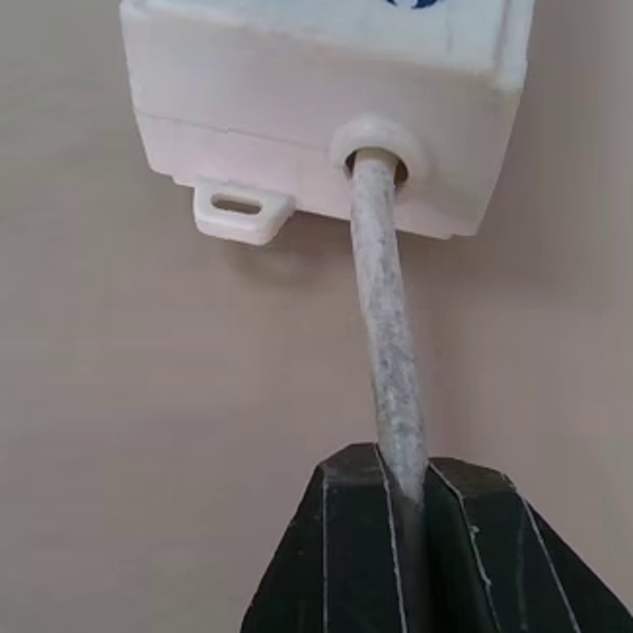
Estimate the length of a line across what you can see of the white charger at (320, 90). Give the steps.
True size ≈ 5.8 cm
Edge pixels: (133, 90), (521, 90)
Size in pixels = 521 − 133 = 388 px
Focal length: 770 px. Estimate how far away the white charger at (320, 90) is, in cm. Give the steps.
Distance from the camera = focal length × true size ÷ size in pixels = 770 × 5.8 ÷ 388 = 11.5 cm
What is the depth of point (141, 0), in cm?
10.9
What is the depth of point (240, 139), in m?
0.119
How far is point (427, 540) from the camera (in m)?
0.081
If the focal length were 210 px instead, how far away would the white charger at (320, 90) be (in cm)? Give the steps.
Distance from the camera = focal length × true size ÷ size in pixels = 210 × 5.8 ÷ 388 = 3.1 cm
